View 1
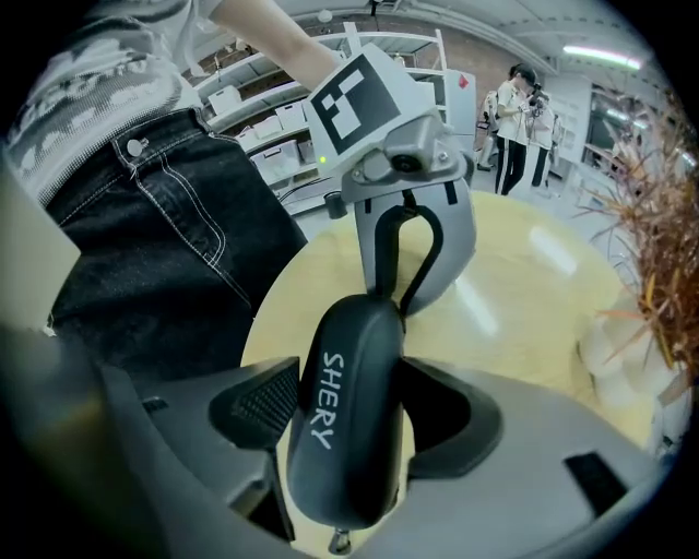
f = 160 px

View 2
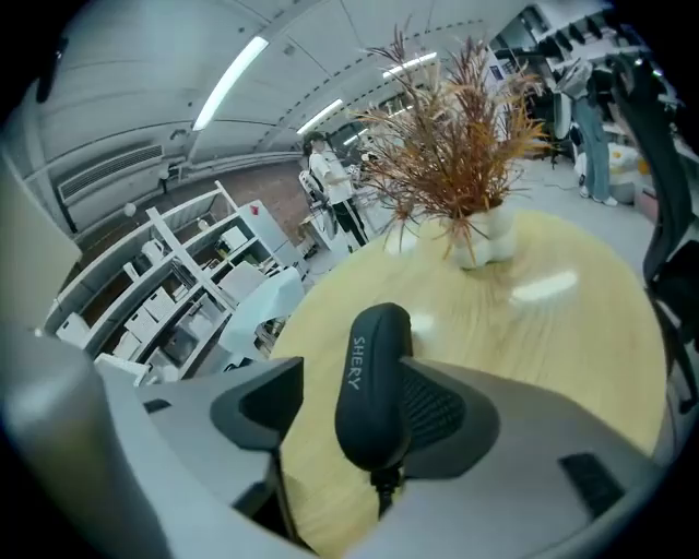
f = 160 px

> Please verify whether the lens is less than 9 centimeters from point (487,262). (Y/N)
N
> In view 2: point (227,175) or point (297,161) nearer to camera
point (227,175)
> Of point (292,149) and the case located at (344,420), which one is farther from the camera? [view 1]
point (292,149)
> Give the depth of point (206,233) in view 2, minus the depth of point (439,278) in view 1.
140.8 centimeters
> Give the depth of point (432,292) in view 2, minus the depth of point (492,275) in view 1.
5.8 centimeters
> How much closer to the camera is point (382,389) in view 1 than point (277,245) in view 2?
234.9 centimeters
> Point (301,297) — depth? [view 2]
about 91.7 centimeters
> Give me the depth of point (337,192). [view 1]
about 169.6 centimeters
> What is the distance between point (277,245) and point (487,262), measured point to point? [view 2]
about 263.1 centimeters
